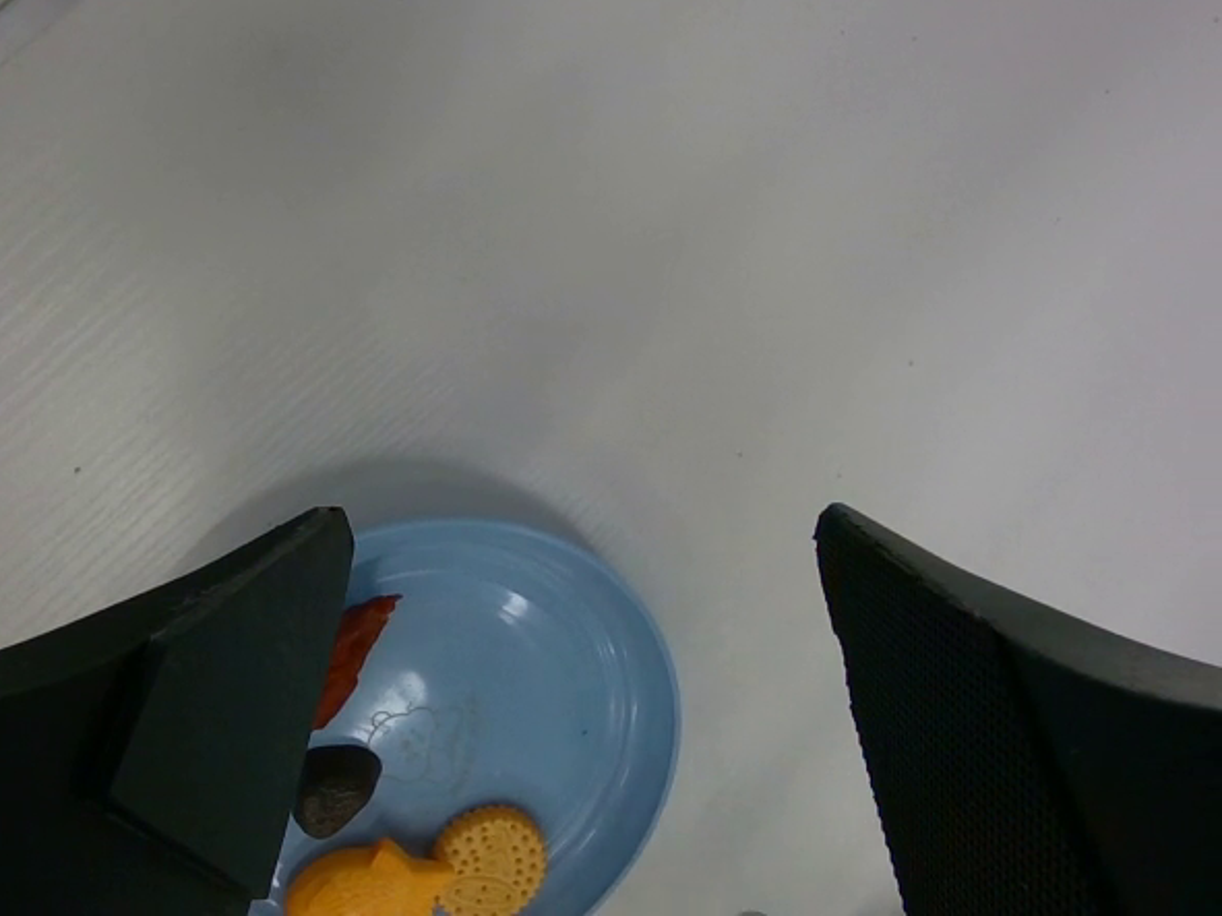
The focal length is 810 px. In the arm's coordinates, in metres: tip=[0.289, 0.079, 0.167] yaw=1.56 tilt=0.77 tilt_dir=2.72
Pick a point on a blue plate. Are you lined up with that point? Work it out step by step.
Blue plate: pixel (515, 683)
Going straight down, the gripper lands at: (428, 407)
Offset right in the image: about 0.030 m
Offset up in the image: about -0.112 m
Image right, in the arm's axes = (cos(yaw), sin(yaw)) = (cos(1.56), sin(1.56)) = (0.011, 1.000)
Image up, in the arm's axes = (-sin(yaw), cos(yaw)) = (-1.000, 0.011)
Move = offset right * image right + offset up * image up = 0.030 * (0.011, 1.000) + (-0.112) * (-1.000, 0.011) = (0.112, 0.029) m
Goal = tip + move = (0.289, 0.079) + (0.112, 0.029) = (0.401, 0.108) m
Distance to move = sqrt(0.112^2 + 0.029^2) = 0.116 m
Lined up (within 0.02 m)? 0.116 >= 0.02, so no
